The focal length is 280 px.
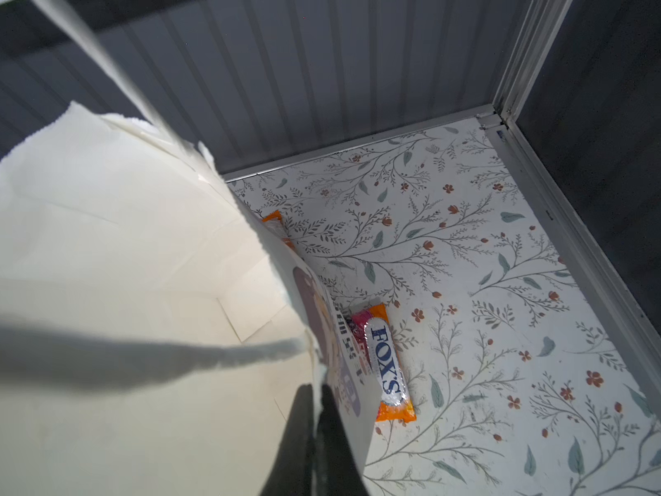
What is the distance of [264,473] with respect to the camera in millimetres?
198

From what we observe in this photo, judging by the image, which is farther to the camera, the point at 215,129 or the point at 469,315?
the point at 215,129

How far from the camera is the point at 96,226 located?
0.153 meters

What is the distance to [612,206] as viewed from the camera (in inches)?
16.15

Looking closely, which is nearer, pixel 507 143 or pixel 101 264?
pixel 101 264

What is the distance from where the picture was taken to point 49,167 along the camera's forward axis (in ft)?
0.396

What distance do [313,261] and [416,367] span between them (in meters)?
0.208

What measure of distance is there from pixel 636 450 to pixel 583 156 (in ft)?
1.168

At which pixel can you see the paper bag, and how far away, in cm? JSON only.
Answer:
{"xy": [105, 257], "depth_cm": 16.9}

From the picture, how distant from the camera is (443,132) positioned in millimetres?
534

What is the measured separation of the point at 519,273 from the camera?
0.404 meters

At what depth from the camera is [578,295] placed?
0.381 m

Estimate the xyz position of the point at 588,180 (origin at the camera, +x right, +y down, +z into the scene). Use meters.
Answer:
(0.389, -0.096, 0.440)

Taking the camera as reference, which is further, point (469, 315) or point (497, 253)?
point (497, 253)

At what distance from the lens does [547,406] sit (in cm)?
33.7

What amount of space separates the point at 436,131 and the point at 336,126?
0.193 m

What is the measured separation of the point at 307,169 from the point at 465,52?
0.328 m

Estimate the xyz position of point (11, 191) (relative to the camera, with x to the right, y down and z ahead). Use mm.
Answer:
(-148, -25, 120)
